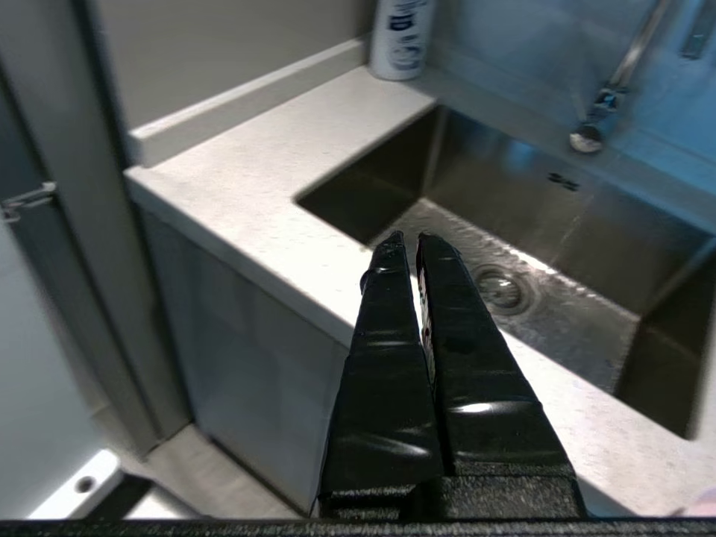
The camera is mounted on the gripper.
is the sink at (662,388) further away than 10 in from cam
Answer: yes
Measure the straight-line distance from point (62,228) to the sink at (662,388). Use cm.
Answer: 80.3 cm or so.
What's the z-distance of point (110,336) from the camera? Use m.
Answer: Close to 0.861 m.
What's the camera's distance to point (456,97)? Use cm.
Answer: Point (456,97) sits about 84.0 cm away.
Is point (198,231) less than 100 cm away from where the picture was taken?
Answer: yes
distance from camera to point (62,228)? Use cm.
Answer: It's about 66.7 cm away.
